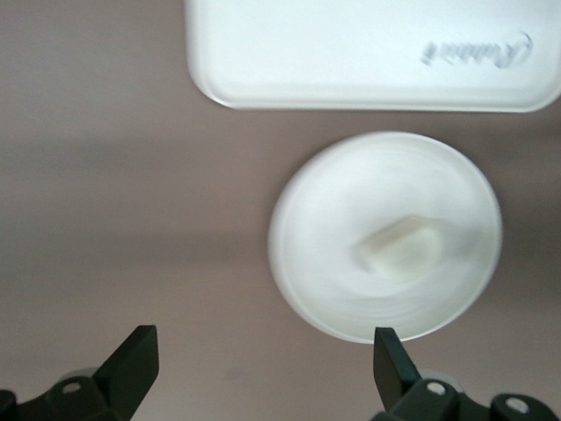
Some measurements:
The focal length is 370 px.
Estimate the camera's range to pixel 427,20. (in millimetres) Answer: 293
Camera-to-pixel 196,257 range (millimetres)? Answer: 360
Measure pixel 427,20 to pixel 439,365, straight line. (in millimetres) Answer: 336
